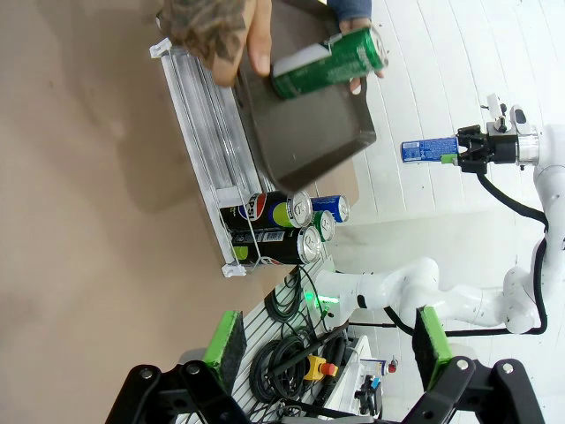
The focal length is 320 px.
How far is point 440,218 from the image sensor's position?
1817 mm

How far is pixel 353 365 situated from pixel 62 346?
1.061 metres

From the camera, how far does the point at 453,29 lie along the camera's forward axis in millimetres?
1435

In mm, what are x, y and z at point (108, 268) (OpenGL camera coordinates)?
(-207, -64, -340)

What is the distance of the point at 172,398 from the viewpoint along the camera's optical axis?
9.2cm

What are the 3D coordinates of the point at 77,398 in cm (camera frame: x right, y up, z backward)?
(-23.8, -21.3, -27.3)

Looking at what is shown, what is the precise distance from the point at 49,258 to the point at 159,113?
0.248m

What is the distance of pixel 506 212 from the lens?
63.08 inches

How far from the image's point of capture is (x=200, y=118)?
0.478 m

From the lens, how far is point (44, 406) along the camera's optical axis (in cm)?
23.5

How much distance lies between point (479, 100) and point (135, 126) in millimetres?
1837

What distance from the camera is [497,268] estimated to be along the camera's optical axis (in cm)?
169.5

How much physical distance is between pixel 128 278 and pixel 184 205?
0.137 m

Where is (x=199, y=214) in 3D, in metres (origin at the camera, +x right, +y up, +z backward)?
(-0.125, 0.002, -0.472)

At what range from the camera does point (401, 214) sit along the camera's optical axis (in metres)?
1.948

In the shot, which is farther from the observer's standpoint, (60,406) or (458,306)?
(458,306)

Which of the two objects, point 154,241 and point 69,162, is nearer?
point 69,162

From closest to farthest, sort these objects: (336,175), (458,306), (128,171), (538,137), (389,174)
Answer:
(128,171), (538,137), (458,306), (336,175), (389,174)

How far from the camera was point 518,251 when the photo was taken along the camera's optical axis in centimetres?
160.7

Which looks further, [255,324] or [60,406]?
[255,324]

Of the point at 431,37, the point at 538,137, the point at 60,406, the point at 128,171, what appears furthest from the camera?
the point at 431,37

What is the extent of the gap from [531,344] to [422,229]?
1.185 m

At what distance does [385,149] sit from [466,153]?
1371 millimetres
